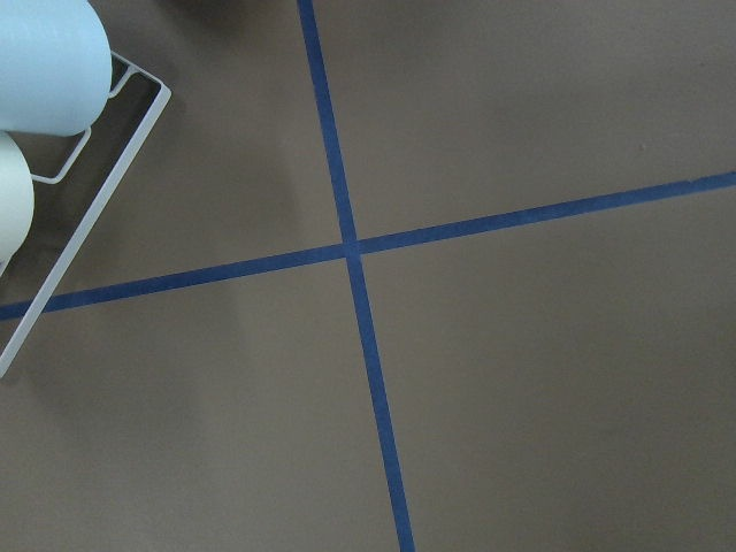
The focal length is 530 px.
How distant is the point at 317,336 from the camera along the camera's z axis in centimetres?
36.0

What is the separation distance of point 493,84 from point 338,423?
25.3 cm

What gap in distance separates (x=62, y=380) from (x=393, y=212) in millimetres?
249

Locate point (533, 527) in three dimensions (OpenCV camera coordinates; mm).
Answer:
(113, 170, 364)

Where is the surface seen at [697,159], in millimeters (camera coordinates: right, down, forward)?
(226, -82, 365)

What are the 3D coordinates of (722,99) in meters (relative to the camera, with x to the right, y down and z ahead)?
(0.244, -0.123, 0.366)

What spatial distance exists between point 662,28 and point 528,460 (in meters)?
0.311

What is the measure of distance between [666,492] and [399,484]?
0.184 meters

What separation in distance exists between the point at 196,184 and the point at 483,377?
0.767 ft

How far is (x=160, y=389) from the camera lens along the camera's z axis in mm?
358

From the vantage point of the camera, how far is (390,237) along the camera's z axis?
1.185 feet

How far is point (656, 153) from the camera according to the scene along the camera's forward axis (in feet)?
1.197

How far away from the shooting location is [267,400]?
0.360 metres

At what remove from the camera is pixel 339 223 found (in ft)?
1.183

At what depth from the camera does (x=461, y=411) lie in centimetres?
36.3

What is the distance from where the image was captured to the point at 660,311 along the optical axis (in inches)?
14.38

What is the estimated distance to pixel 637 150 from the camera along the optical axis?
0.365 meters

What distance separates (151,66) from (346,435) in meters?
0.281
